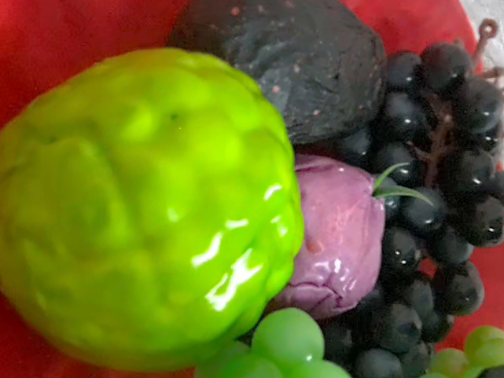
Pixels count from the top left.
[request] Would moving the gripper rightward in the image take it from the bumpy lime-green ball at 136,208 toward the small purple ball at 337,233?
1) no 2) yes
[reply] 2
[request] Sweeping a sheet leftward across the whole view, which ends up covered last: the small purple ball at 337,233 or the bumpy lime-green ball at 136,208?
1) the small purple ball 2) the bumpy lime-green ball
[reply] 2
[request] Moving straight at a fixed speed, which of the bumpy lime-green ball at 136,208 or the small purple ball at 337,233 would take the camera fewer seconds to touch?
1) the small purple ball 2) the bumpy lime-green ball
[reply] 2
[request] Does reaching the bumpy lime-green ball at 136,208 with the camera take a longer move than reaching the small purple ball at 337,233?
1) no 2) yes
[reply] 1
